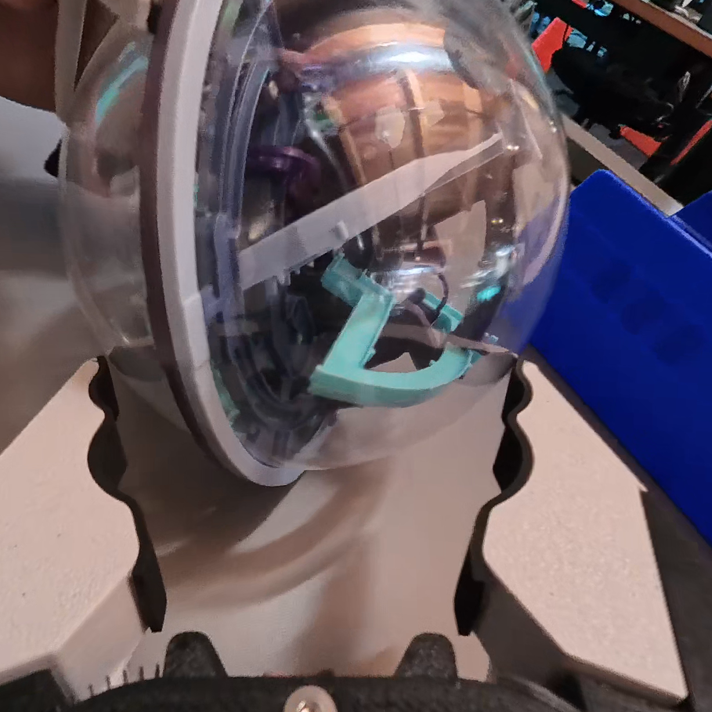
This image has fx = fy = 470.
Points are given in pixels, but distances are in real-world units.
Input: Give me the direct distance from the point at <626, 284> to the point at <342, 589>.
Output: 210 mm
Input: I need to know which of the point at <116, 200> and the point at <579, 169> is farther from the camera.
Output: the point at <579, 169>
Input: How far from the camera would you say the point at <342, 589> is?
Output: 169 mm
Input: Of the point at <626, 284> and the point at <324, 20>, which lies nearer to the camera?
Output: the point at <324, 20>
Input: Tell me the distance from the camera to the point at <351, 315>.
Output: 106 mm
Input: What's the depth to the point at <569, 524>?
Output: 78 mm
Input: How far is the point at <579, 169> to the point at <351, 315>?
Output: 569 mm
